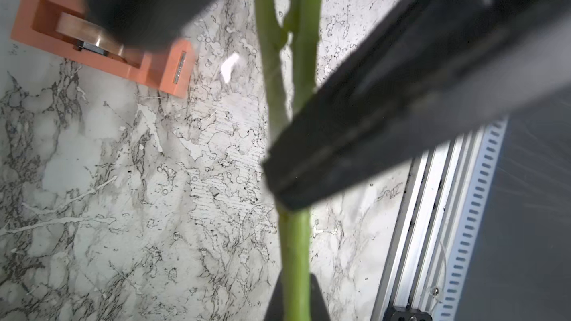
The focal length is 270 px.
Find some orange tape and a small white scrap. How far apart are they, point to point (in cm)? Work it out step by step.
Orange tape: pixel (37, 26), depth ~ 19.1 cm
Small white scrap: pixel (229, 70), depth ~ 27.8 cm
Offset in the image plane ~ 11.8 cm
Depth offset = 27.8 - 19.1 = 8.7 cm
Distance = sqrt(offset in the image plane**2 + depth offset**2) = sqrt(11.8**2 + 8.7**2) = 14.7 cm
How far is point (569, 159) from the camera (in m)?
0.43
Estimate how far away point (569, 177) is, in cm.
43.3
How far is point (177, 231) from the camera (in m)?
0.28
